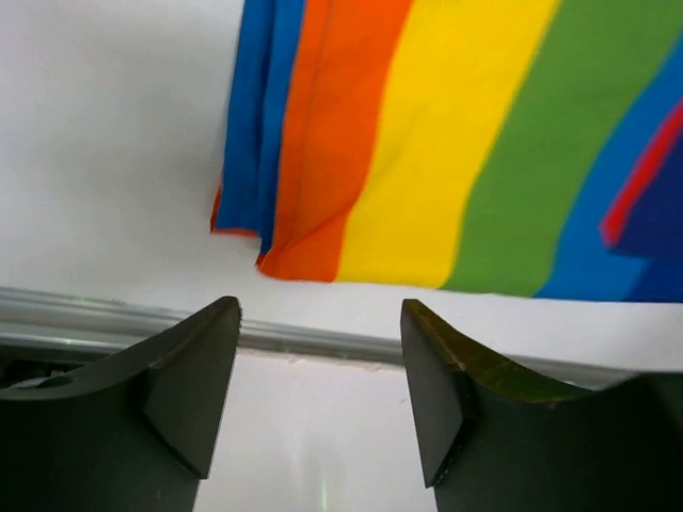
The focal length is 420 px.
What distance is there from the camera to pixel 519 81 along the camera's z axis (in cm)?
21.3

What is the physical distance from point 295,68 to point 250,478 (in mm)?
428

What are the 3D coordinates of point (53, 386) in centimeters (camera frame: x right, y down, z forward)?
(-4.8, 2.2, 7.2)

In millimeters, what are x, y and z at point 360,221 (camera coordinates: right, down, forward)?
(15, -22, 242)

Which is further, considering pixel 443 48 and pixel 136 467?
pixel 443 48

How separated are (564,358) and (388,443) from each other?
0.21 metres

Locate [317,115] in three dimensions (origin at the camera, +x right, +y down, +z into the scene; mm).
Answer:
(-8, -71, 207)

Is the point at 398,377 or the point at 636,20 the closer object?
the point at 636,20

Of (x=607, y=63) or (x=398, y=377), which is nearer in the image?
(x=607, y=63)

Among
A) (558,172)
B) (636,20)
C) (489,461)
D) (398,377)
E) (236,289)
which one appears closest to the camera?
(489,461)

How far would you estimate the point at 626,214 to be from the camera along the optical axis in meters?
0.27

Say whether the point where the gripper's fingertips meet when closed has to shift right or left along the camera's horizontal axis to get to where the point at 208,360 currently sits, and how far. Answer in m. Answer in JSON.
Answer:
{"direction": "left", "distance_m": 0.029}

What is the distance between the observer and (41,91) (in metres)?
0.18

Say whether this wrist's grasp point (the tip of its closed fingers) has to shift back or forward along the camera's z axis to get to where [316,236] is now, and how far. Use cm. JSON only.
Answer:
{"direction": "forward", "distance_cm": 9.3}

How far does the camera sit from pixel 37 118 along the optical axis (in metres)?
0.19

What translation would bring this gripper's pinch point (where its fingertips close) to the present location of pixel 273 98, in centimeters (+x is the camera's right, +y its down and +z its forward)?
(-2.3, -9.3, 4.7)

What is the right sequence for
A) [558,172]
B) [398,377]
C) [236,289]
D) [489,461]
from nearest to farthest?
[489,461] → [558,172] → [236,289] → [398,377]

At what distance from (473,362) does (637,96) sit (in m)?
0.22

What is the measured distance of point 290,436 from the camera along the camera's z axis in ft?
1.37

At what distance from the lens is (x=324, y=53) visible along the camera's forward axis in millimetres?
191

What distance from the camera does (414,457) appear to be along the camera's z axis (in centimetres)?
50.9

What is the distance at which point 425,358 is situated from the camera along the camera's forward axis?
0.11 meters

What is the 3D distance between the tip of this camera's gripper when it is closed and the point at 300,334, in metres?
0.18

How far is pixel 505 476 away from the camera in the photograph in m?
0.06

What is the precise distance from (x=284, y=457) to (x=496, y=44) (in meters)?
0.42

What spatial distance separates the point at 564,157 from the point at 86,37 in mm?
249

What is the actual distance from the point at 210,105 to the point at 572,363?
442 millimetres
